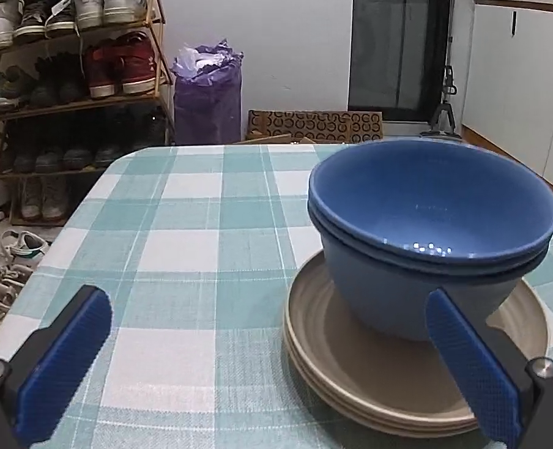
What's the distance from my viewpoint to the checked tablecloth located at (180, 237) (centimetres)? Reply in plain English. In this image, the depth of the checked tablecloth located at (180, 237) is roughly 38.2 cm.
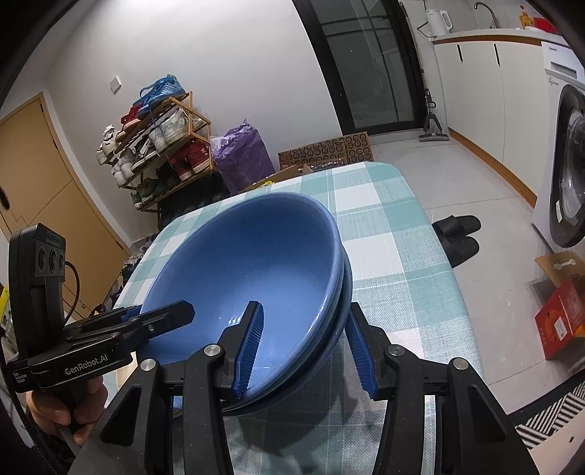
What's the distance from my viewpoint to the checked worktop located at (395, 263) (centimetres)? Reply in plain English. In this image, the depth of the checked worktop located at (395, 263) is roughly 25.5 cm.
